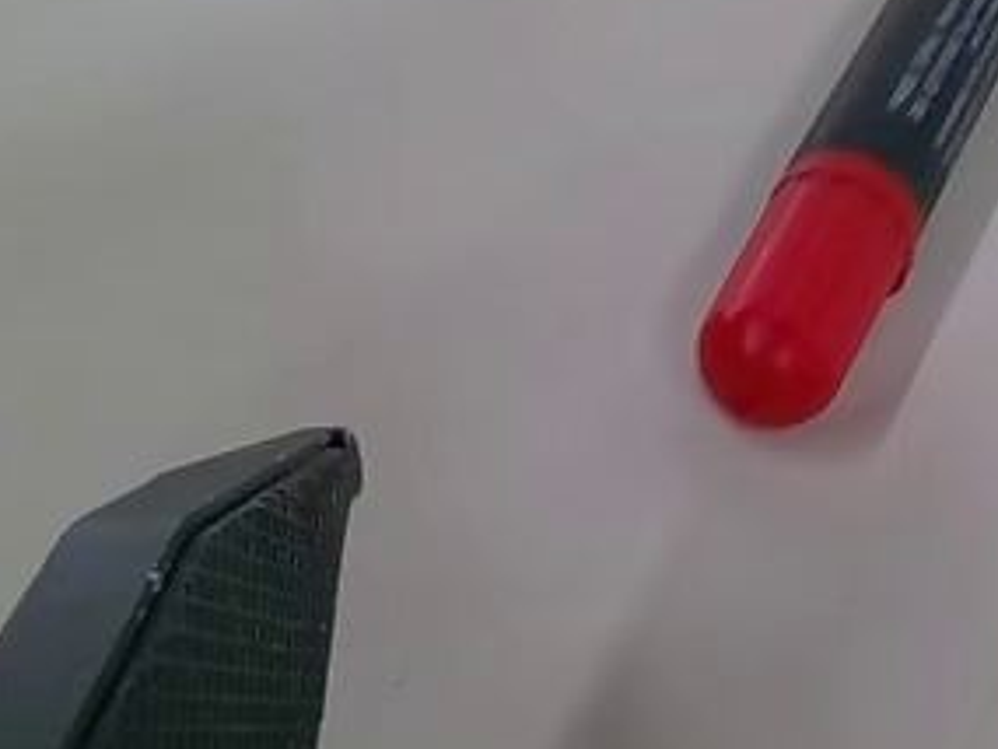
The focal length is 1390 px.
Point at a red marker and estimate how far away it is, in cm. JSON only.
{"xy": [824, 264], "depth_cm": 15.2}
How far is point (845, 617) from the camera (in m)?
0.141
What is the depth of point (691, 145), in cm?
18.0
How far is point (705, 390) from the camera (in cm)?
15.8
